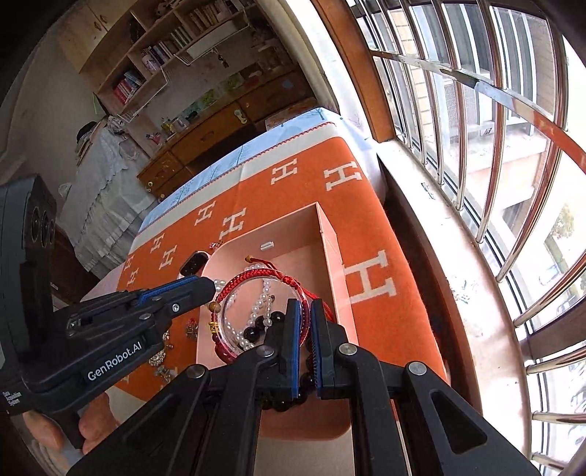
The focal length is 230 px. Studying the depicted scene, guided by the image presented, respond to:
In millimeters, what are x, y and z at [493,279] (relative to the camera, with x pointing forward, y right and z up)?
(389, 452, -65)

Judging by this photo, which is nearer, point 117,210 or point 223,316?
point 223,316

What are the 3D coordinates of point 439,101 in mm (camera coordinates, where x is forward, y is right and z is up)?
(379, 332, 366)

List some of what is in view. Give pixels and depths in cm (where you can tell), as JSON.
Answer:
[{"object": "wooden desk", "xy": [220, 128], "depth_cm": 99.6}, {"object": "clear bangle", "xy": [256, 315]}]

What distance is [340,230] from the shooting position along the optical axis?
0.743 feet

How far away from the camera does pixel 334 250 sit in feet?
0.626

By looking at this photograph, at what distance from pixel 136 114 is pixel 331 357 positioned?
1.728 m

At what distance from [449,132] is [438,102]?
0.651m

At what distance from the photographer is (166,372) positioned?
22.6cm

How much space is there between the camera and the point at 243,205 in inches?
13.46

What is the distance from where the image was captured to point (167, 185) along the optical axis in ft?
3.990

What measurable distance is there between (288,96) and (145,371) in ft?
3.801

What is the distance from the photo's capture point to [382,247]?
195 mm

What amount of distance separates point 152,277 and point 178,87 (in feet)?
5.152

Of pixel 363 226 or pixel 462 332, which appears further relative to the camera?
pixel 462 332

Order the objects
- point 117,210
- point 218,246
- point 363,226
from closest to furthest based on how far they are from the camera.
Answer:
point 363,226 → point 218,246 → point 117,210

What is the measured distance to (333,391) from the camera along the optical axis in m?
0.065

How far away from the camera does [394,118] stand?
0.737m
